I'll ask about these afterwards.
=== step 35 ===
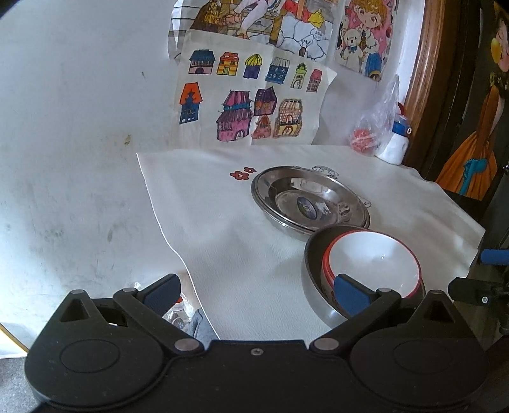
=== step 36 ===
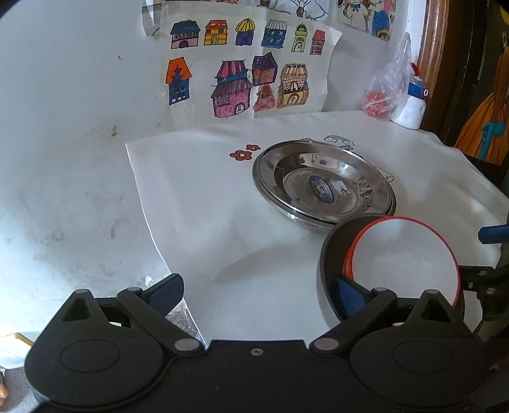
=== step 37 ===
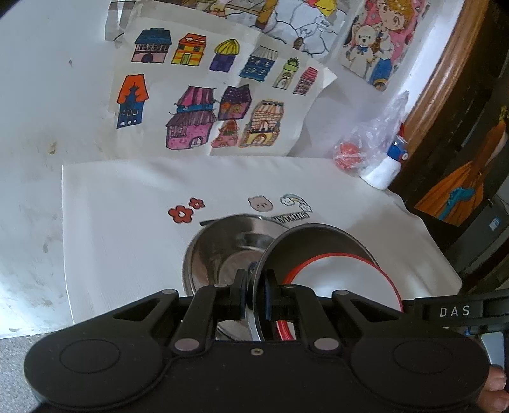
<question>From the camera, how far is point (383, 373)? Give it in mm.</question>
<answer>44 mm</answer>
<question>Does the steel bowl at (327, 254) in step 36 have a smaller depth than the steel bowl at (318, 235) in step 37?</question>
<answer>yep</answer>
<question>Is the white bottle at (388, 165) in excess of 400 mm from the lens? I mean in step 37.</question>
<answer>yep</answer>
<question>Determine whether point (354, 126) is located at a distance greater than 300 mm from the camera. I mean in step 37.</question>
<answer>yep</answer>
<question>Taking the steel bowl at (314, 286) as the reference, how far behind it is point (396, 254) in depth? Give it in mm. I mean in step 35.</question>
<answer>28 mm</answer>
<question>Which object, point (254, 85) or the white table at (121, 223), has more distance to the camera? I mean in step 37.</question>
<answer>point (254, 85)</answer>
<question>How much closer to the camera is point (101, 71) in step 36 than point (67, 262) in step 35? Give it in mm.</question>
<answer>179 mm</answer>
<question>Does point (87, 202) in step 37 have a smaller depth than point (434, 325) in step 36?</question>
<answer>nope</answer>
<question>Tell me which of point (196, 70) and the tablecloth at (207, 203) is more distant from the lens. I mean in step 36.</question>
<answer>point (196, 70)</answer>
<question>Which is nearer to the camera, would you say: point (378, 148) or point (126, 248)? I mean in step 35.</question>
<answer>point (126, 248)</answer>
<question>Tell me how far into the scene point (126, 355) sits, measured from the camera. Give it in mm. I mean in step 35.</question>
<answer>47 mm</answer>
